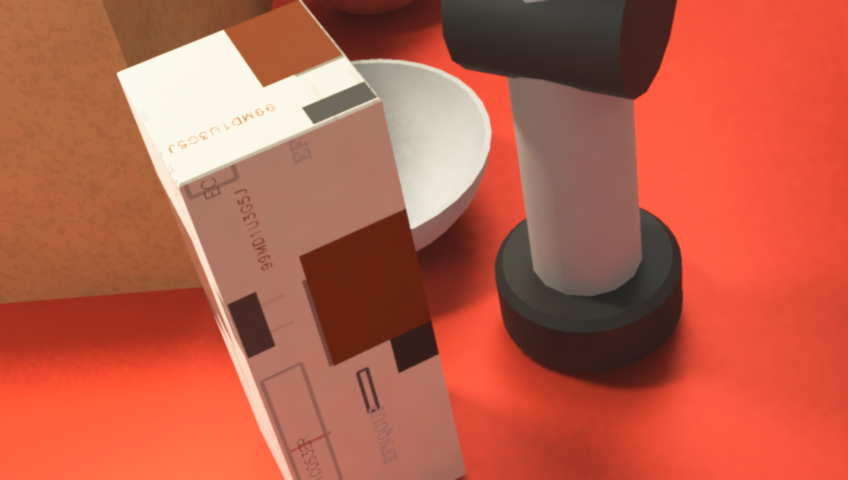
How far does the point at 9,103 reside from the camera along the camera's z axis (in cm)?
57.3

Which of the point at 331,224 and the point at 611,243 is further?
the point at 611,243

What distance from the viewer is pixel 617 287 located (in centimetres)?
56.2

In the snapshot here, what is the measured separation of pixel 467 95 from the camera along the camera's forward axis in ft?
2.163

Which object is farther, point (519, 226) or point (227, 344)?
point (519, 226)

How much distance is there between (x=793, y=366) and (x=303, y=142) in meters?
0.269

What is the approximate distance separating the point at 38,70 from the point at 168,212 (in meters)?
0.095

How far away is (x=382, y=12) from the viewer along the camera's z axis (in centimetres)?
79.5

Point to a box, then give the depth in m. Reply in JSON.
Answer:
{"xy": [302, 246], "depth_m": 0.427}

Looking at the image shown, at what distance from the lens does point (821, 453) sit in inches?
20.78

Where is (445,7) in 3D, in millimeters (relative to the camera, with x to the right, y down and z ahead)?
(8, -85, 471)

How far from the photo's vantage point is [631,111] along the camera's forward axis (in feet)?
1.673

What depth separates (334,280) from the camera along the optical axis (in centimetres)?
44.3

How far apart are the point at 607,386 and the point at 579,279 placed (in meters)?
0.052

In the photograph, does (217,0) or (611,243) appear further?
(217,0)

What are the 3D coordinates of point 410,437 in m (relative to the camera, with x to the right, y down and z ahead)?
(-0.005, 0.079, 0.515)

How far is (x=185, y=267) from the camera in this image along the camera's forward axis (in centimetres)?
64.4

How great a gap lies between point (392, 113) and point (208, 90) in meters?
0.281
